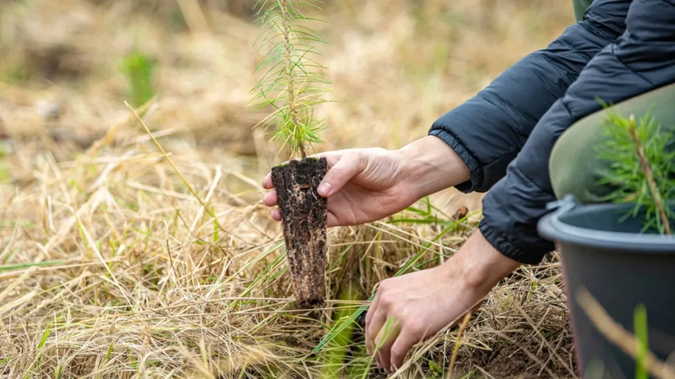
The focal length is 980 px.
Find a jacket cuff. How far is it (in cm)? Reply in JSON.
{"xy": [510, 245], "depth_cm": 104.6}
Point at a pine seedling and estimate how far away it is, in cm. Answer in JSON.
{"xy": [138, 77], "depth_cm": 231.3}
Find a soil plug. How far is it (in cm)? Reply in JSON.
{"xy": [303, 225], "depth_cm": 122.5}
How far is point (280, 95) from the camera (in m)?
1.228
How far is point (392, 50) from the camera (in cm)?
308.8
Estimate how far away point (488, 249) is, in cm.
106.6
